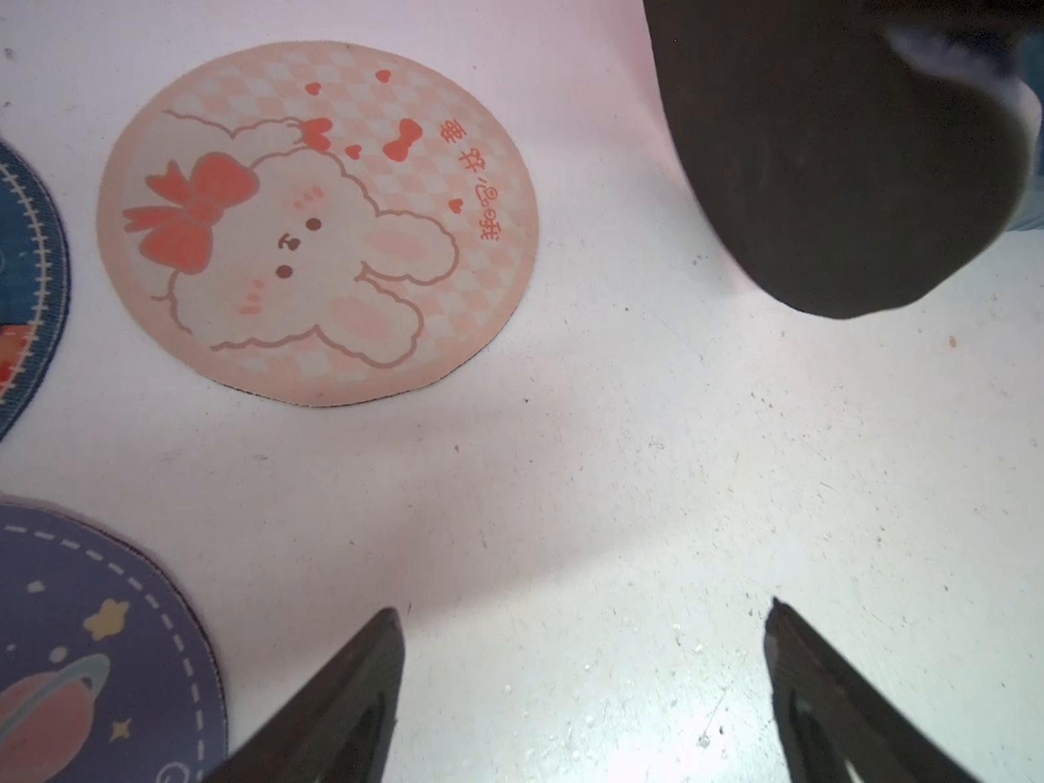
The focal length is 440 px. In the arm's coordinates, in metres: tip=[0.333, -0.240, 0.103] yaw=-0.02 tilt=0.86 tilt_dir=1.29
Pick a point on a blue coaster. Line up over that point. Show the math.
Blue coaster: at (83, 667)
Going straight down, the gripper lands at: (513, 598)
Error right in the picture ≈ -0.135 m
Error up in the picture ≈ -0.016 m
Picture right, in the arm's axes = (cos(yaw), sin(yaw)) = (cos(-0.02), sin(-0.02)) = (1.000, -0.020)
Picture up, in the arm's axes = (-sin(yaw), cos(yaw)) = (0.020, 1.000)
Move = error right * picture right + error up * picture up = -0.135 * (1.000, -0.020) + (-0.016) * (0.020, 1.000) = (-0.135, -0.013) m
Goal = tip + move = (0.333, -0.240) + (-0.135, -0.013) = (0.198, -0.253) m
Length of the move = sqrt((-0.135)^2 + (-0.013)^2) = 0.136 m
Already lined up (within 0.02 m)? 0.136 >= 0.02, so no
